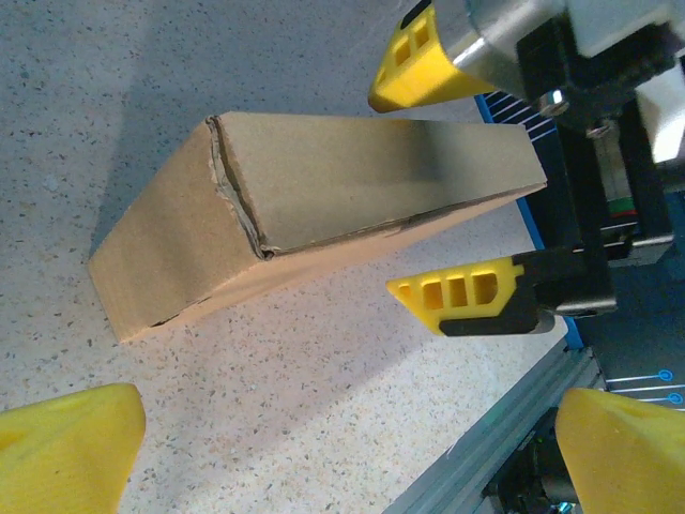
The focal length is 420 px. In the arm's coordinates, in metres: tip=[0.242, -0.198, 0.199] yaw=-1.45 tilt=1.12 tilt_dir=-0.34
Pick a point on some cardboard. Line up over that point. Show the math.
Cardboard: at (268, 202)
Going straight down, the gripper lands at: (111, 438)
Gap right in the picture ~ -0.011 m (as if seen from straight overhead; perspective puts the point's pixel right of the landing spot)
Gap up in the picture ~ 0.064 m
Picture right, in the arm's axes = (cos(yaw), sin(yaw)) = (cos(-1.45), sin(-1.45)) = (0.121, -0.993)
Picture up, in the arm's axes = (-sin(yaw), cos(yaw)) = (0.993, 0.121)
Move = gap right * picture right + gap up * picture up = -0.011 * (0.121, -0.993) + 0.064 * (0.993, 0.121) = (0.062, 0.019) m
Target = tip + move = (0.242, -0.198) + (0.062, 0.019) = (0.304, -0.179) m
Distance to move = sqrt(0.062**2 + 0.019**2) = 0.065 m
Already lined up (within 0.02 m)? 0.065 >= 0.02, so no
